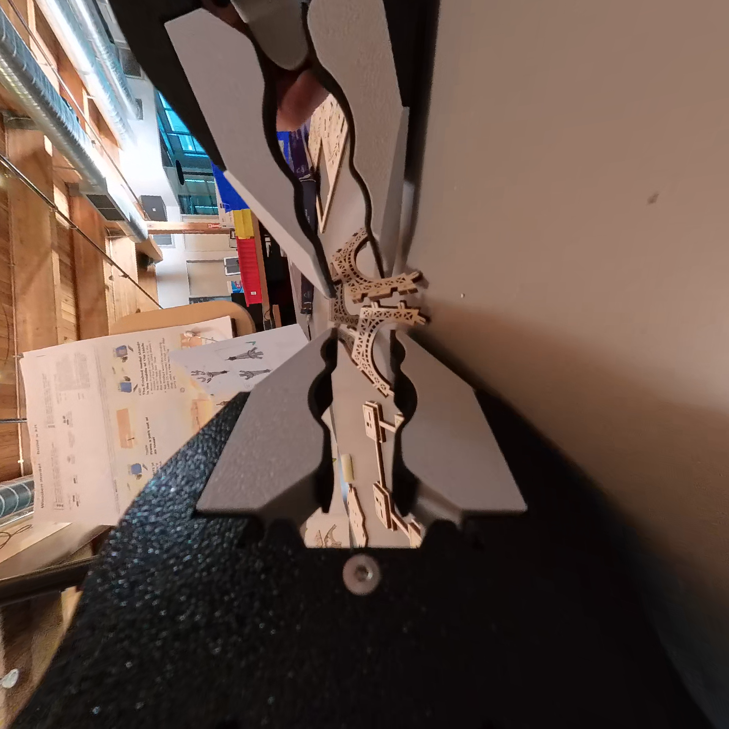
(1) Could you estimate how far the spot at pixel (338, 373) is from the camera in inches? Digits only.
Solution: 12.4
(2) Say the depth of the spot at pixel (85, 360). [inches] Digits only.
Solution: 18.7
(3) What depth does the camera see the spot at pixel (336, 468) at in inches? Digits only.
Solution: 14.5
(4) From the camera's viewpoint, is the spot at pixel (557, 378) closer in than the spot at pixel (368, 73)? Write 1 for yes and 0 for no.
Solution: 1
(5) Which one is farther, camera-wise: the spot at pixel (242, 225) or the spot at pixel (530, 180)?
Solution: spot at pixel (242, 225)
